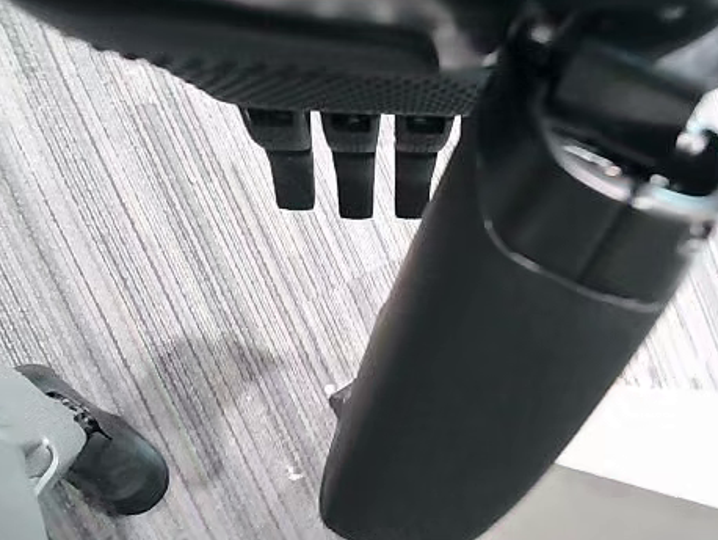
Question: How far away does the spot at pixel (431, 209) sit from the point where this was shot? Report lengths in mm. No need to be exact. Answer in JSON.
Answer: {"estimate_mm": 75}

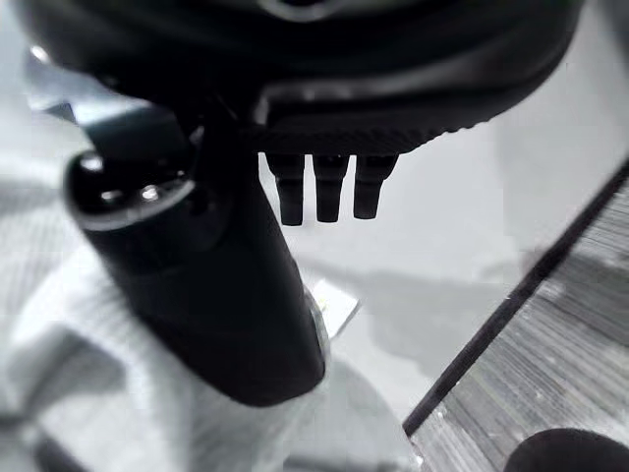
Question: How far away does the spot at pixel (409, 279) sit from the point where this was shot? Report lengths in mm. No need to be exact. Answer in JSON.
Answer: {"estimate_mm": 586}

